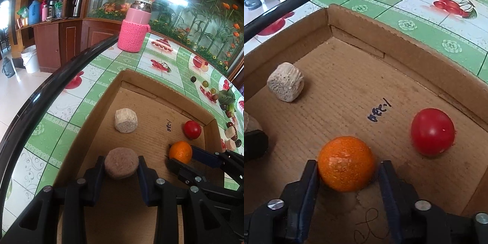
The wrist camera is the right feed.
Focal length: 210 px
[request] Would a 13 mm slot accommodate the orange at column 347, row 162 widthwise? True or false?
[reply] False.
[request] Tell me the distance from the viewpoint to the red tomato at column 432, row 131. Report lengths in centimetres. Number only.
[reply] 11.5
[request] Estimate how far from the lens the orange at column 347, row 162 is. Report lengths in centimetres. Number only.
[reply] 10.6
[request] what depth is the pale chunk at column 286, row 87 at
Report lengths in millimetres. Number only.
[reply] 148
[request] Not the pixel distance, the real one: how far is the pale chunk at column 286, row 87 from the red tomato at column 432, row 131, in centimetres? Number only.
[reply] 10.6
